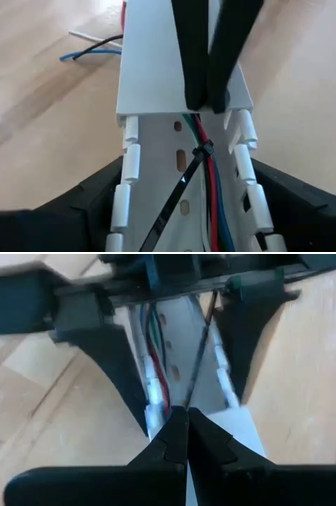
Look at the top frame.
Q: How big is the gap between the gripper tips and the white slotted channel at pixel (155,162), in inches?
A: ~0.7 inches
